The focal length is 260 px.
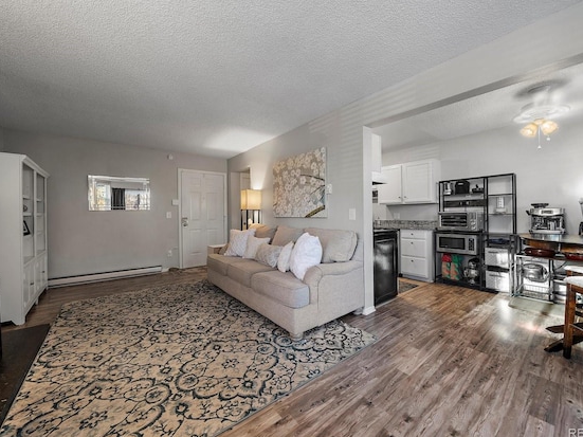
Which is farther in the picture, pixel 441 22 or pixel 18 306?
pixel 18 306

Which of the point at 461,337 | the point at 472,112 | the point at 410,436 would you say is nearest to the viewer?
the point at 410,436

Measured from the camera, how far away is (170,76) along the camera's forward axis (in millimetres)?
2483

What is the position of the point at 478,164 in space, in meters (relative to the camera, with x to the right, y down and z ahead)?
(3.12, -0.90, 4.20)

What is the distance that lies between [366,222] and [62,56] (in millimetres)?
3182

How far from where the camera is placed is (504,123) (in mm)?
3712

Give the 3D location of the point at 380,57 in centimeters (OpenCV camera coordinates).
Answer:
(75, -136, 214)

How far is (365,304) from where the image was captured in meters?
2.93

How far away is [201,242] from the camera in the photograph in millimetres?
5730

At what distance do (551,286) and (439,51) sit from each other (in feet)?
11.0

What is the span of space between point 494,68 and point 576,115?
2519mm

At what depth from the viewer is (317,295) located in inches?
96.0

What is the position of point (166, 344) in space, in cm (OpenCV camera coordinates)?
(-108, 109, 228)

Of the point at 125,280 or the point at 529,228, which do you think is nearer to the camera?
the point at 529,228

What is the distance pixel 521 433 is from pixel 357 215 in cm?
211

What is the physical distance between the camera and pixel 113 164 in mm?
4782

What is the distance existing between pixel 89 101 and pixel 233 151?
2560mm

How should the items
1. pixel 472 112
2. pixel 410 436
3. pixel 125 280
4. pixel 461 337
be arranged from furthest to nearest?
1. pixel 125 280
2. pixel 472 112
3. pixel 461 337
4. pixel 410 436

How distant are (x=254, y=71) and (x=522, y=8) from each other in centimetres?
198

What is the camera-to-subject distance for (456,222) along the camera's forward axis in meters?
4.16

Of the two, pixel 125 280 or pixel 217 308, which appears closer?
pixel 217 308

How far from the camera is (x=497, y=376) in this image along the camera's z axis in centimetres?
177

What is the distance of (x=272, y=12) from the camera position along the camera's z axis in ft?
5.49
